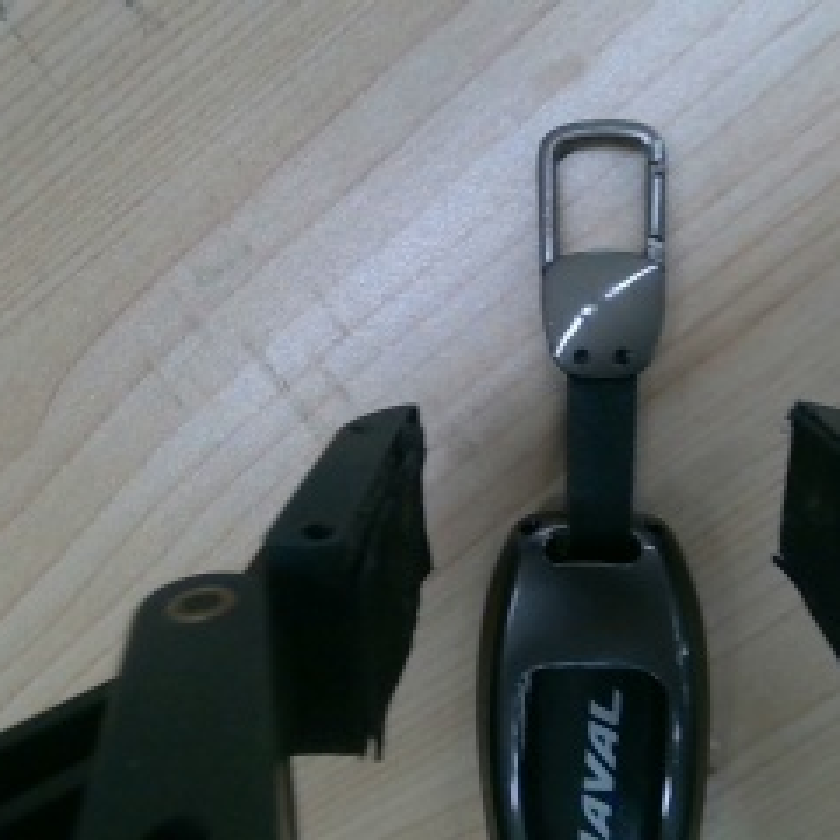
> Judging by the image, how wide do you think the metal clip is? Measure in millimeters.
About 21mm.
> Actual length of the metal clip, please. Measure in millimeters.
About 43mm.
